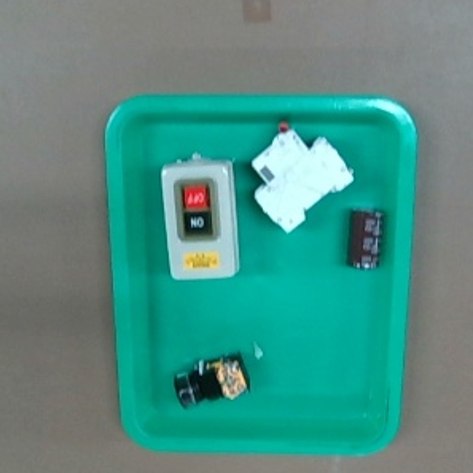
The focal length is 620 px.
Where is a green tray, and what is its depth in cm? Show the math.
Pixel: (325, 322)
Endpoints: (261, 96), (261, 453)
Size in the image = 453 − 96 = 357 px
True size ≈ 33.0 cm
Depth = focal length × true size ÷ size in the image = 620 × 33.0 ÷ 357 = 57.3 cm
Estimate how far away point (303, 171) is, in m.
0.52
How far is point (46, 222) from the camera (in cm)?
57.5
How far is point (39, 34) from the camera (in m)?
0.53
